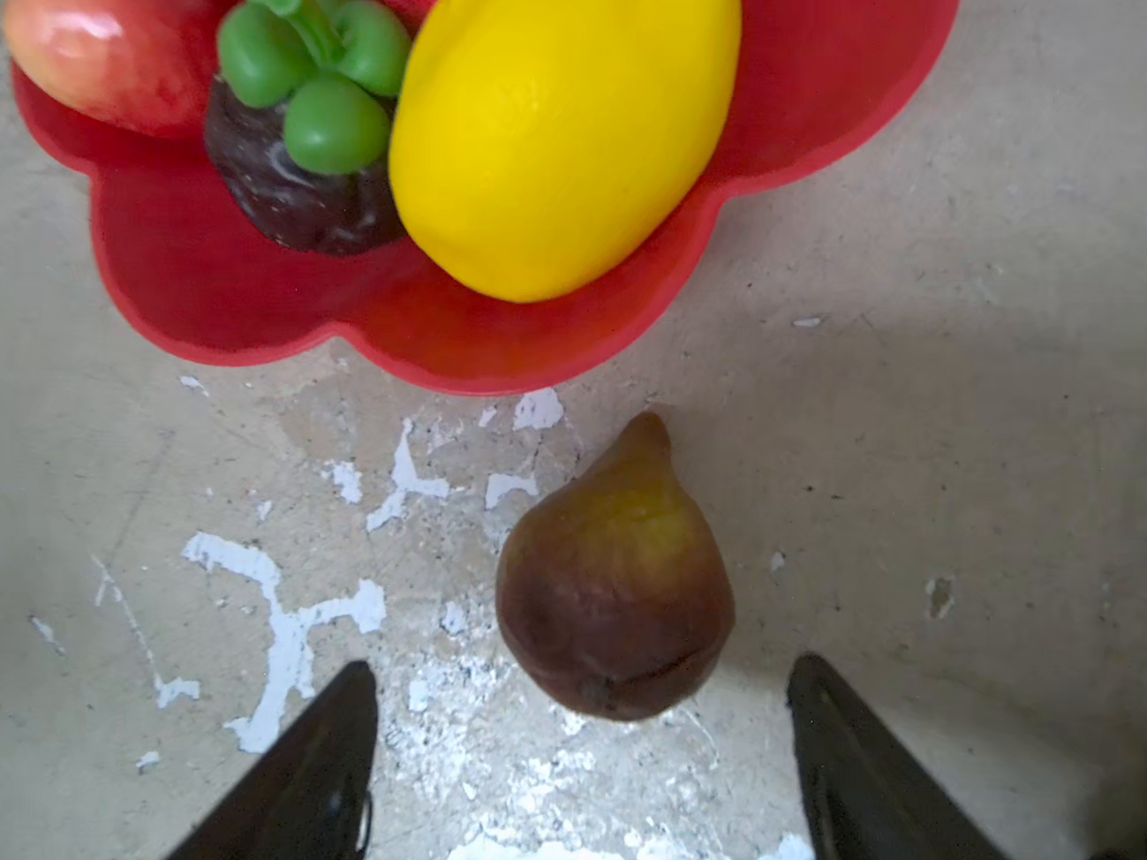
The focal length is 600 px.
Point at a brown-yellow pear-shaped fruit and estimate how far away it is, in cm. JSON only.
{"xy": [613, 592], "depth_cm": 11.7}
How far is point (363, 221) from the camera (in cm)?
15.4
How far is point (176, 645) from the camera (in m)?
0.185
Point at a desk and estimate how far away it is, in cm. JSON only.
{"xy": [1107, 472], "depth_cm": 14.3}
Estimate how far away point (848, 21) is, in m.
0.134
